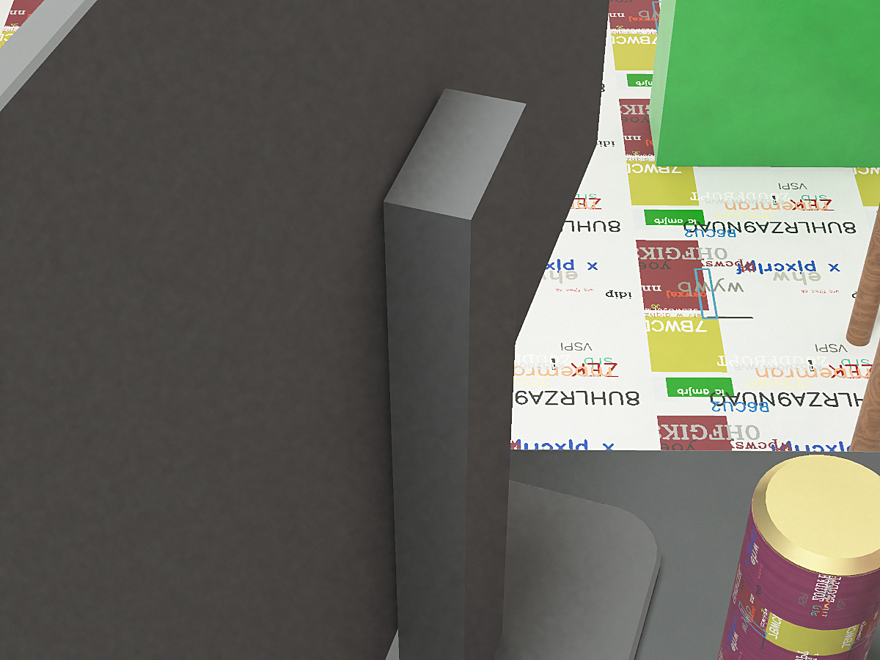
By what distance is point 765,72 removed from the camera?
1.953m

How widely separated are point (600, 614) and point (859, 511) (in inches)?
6.00

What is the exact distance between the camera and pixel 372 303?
1.461 feet

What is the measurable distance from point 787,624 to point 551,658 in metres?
0.123

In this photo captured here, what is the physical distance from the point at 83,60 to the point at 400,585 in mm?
331

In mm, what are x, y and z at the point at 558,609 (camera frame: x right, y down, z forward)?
(50, 117, 658)

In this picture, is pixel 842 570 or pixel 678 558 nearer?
pixel 842 570

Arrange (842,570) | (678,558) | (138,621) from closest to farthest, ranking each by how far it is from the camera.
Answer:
(138,621) < (842,570) < (678,558)

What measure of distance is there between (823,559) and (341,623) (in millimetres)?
163

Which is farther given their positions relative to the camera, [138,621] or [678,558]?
[678,558]

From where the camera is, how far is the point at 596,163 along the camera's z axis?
206.7 centimetres

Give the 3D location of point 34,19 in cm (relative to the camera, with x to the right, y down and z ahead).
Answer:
(-6.3, -4.8, 24.4)

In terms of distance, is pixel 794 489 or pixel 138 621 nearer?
pixel 138 621

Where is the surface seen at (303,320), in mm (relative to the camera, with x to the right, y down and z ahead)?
(-34, -2, 388)

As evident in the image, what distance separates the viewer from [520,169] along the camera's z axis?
472 mm

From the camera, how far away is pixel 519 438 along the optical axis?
5.657ft

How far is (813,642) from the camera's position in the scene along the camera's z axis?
550 millimetres

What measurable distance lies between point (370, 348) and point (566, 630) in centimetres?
24.1

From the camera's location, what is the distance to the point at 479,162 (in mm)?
440

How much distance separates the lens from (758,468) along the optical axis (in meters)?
0.726

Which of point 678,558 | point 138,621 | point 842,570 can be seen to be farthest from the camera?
point 678,558

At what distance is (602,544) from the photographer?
0.682 meters

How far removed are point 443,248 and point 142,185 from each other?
0.530 feet
